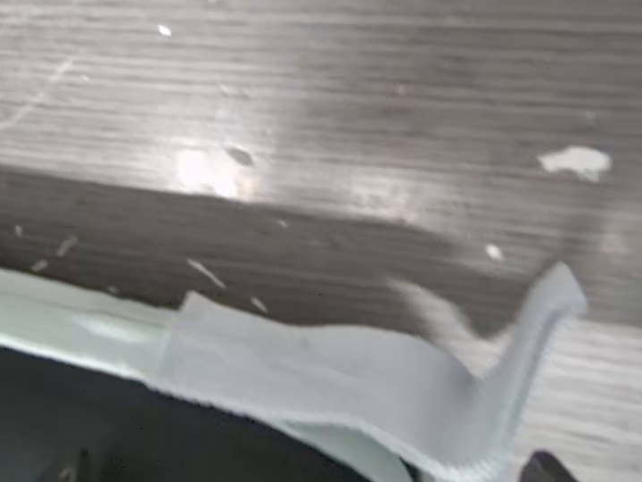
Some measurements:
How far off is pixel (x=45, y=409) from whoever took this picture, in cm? Looks like 12.5 centimeters.
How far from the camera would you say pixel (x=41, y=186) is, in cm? Close to 13.2 centimeters.
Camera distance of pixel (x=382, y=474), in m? The depth is 0.121 meters.
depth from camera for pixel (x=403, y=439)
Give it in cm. Maybe 11.6 centimeters.
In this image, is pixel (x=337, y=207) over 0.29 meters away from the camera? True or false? false
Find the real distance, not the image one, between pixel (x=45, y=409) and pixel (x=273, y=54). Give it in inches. That's roughly 3.1 inches.
